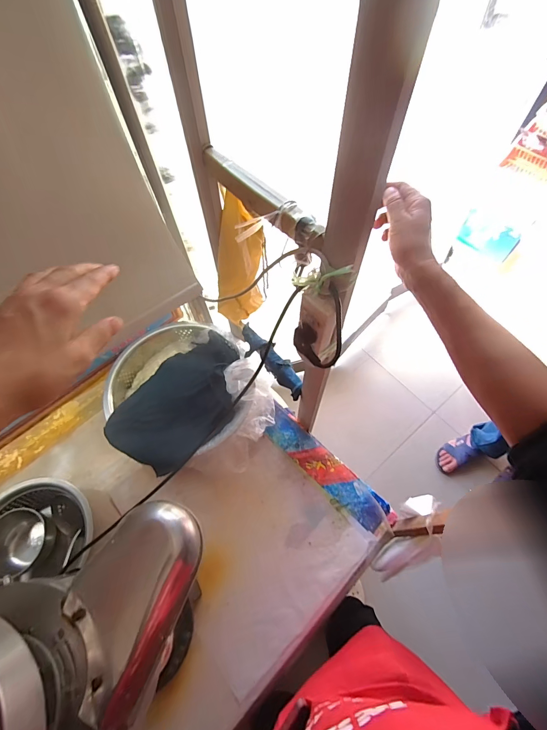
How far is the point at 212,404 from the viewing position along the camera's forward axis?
938mm

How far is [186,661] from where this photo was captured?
70.9cm

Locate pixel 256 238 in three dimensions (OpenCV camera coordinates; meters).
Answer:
(-0.035, -0.262, 0.667)

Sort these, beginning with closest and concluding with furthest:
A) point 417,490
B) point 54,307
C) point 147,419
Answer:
point 54,307 < point 147,419 < point 417,490

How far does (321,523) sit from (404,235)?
2.360 feet

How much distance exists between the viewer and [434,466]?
1.404 m

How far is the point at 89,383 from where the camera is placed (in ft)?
3.242

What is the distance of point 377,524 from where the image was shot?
837 mm

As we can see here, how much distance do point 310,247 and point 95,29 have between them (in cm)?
41.4

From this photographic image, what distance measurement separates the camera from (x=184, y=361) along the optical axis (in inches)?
38.13

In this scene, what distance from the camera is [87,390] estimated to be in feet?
3.249

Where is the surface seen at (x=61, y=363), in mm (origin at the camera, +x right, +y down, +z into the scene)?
(-148, -2, 226)

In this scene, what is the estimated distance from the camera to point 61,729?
349mm

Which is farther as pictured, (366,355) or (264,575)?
(366,355)

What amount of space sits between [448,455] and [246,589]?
40.00 inches

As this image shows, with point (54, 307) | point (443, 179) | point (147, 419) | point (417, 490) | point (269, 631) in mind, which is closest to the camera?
point (54, 307)

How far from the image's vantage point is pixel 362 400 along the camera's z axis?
5.056 ft

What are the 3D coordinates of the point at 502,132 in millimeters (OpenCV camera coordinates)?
(1039, -1057, 1467)

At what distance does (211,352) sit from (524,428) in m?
0.781

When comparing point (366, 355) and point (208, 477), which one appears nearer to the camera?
point (208, 477)

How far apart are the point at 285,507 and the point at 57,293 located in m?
0.768

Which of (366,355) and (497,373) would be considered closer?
(497,373)

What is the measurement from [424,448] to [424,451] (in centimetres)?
1.4
